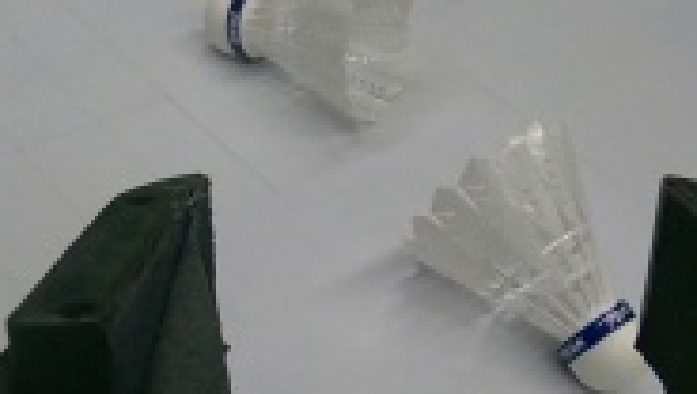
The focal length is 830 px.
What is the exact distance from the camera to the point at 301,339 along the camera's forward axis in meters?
0.245

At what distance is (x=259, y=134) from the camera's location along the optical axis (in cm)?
31.7

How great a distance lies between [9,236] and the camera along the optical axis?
0.259 metres

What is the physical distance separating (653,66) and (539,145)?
0.645 ft

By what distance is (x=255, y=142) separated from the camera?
31.4 centimetres

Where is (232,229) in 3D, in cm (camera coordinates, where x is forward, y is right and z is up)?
(27.7, -3.8, -1.1)

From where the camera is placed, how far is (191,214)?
0.104m

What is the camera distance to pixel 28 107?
0.308m

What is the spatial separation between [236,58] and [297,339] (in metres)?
0.146

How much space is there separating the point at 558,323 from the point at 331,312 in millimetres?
70

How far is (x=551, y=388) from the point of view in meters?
0.244

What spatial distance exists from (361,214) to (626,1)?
248 mm

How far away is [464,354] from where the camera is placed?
249 mm

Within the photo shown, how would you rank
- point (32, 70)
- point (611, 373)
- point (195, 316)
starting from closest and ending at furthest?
point (195, 316) → point (611, 373) → point (32, 70)

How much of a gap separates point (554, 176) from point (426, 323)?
0.199ft

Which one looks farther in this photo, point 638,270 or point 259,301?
point 638,270

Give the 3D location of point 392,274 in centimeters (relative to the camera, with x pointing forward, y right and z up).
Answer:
(27.2, 1.5, -2.6)

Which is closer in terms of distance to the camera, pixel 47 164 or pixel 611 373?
pixel 611 373

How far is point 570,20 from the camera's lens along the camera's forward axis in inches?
16.88

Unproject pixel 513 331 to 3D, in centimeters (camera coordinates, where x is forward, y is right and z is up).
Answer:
(26.0, 5.3, -4.4)

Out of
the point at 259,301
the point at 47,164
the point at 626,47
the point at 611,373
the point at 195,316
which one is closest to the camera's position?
the point at 195,316

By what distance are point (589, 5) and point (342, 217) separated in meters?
0.229

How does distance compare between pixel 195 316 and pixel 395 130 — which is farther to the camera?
pixel 395 130
